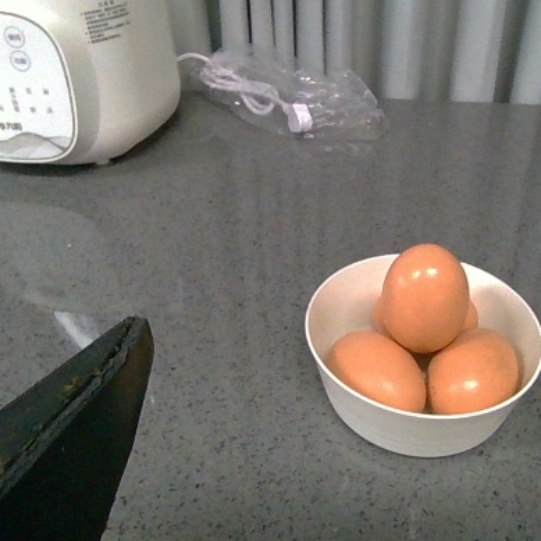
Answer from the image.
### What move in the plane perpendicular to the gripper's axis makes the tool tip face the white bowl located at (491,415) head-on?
2.6 inches right, 4.9 inches down

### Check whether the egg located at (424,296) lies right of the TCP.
yes

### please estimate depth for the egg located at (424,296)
10.2 inches

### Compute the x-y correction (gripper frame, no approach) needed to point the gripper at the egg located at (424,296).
1.6 inches right, 3.7 inches down

